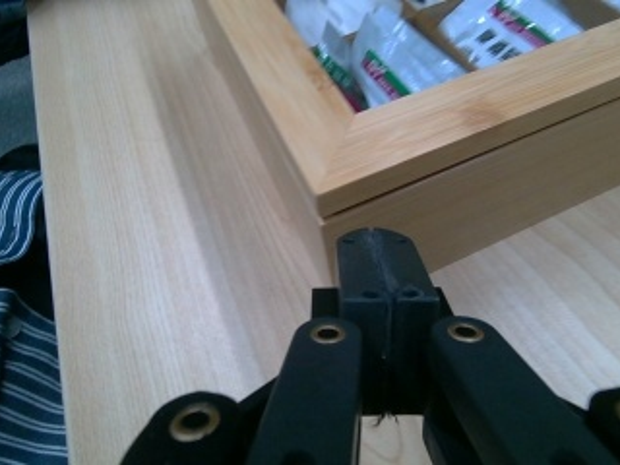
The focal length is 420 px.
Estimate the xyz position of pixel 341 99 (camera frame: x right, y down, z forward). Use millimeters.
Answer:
(10, -42, 133)

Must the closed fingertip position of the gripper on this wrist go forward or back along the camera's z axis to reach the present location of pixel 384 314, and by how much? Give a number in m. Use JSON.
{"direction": "back", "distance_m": 0.034}

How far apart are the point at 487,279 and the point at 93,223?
20.5 centimetres

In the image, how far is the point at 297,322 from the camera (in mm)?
189

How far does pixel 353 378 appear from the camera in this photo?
0.059 m

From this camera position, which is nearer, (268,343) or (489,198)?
(489,198)

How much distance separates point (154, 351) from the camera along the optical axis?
0.191 metres

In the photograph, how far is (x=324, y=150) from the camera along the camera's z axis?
123 millimetres

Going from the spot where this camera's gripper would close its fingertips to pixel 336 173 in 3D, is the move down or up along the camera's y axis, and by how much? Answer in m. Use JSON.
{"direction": "up", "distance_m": 0.025}

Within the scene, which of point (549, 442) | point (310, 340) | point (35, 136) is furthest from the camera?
point (35, 136)

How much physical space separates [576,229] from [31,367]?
31.5 centimetres

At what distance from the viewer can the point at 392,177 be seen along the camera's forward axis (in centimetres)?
12.1

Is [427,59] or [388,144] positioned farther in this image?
[427,59]

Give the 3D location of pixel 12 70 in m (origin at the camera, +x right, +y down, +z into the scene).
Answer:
(-1.017, -0.556, 1.501)

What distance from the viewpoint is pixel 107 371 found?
0.189m

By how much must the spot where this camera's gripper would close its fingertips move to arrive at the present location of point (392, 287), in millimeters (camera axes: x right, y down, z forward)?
(0, 2, -30)

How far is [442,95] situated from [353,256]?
0.067m

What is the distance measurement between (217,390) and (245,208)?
0.092m

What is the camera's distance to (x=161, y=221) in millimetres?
229

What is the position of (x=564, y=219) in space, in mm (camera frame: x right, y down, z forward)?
(126, -6, 199)

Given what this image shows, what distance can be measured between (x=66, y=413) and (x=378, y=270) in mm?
165

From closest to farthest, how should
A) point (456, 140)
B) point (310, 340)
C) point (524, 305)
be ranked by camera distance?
point (310, 340)
point (456, 140)
point (524, 305)

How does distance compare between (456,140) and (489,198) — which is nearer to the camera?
(456,140)

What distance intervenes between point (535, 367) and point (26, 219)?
0.324m

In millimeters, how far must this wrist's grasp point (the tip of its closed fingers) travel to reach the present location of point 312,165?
33

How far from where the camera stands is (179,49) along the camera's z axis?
1.016 feet

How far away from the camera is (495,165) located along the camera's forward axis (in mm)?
140
